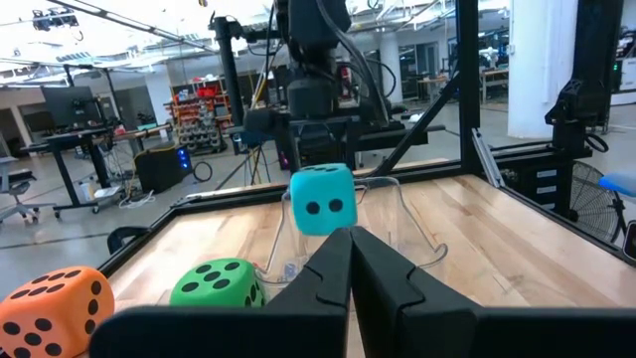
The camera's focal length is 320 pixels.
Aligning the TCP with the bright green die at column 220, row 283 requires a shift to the left.
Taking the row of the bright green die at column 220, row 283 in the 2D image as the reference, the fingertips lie above it.
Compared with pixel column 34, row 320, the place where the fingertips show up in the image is higher.
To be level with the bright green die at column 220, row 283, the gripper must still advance 0.167 meters.
